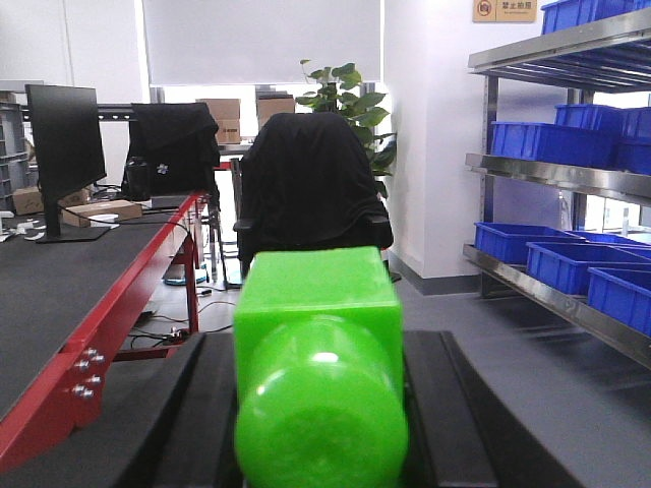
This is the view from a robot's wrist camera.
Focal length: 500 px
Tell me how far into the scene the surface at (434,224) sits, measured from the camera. 294.6 centimeters
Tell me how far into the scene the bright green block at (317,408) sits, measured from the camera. 7.7 centimeters
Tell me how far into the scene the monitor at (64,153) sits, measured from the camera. 143.4 centimeters
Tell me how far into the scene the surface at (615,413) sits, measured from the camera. 187.6 centimeters
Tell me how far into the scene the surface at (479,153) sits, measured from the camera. 287.1 centimeters
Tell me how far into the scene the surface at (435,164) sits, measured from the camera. 287.5 centimeters
